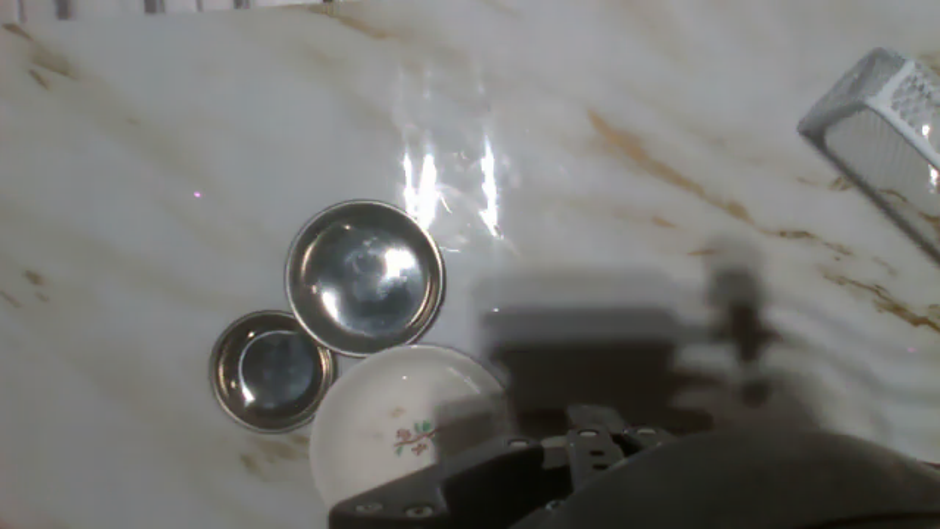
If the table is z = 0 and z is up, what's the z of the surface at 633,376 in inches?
0.0in.

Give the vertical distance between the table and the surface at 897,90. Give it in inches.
2.5in.

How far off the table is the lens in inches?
13.3in.

